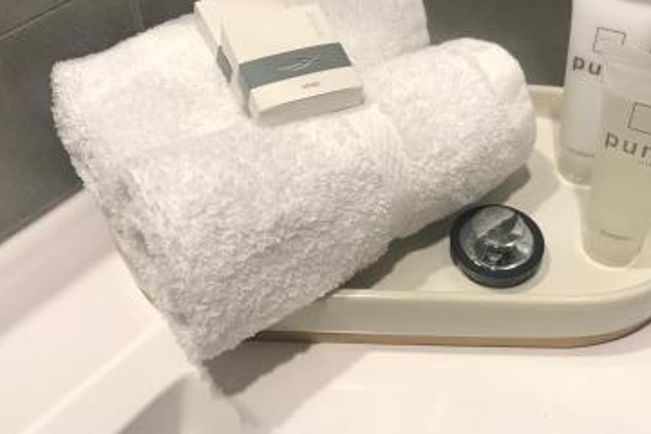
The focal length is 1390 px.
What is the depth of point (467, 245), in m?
0.733
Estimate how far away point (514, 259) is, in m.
0.726
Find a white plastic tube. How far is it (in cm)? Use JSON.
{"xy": [639, 145], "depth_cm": 67.9}
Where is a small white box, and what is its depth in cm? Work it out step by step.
Location: (288, 64)
Opposite edges: (221, 29), (360, 102)
Span in the image = √((360 - 221)² + (102 - 29)²) = 157 px
Real span ≈ 7.7 cm
Distance from the camera = focal length · real span / span in the image = 1390 · 7.7 / 157 = 68.2 cm
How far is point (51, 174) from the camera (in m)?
0.764
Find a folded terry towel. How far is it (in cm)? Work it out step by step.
Location: (317, 192)
Opposite edges: (136, 275), (527, 91)
Span in the image = √((527 - 136)² + (275 - 91)²) = 432 px
Real span ≈ 20.5 cm
Distance from the camera = focal length · real span / span in the image = 1390 · 20.5 / 432 = 66.0 cm
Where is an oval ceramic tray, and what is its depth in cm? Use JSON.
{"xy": [527, 306], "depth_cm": 70.2}
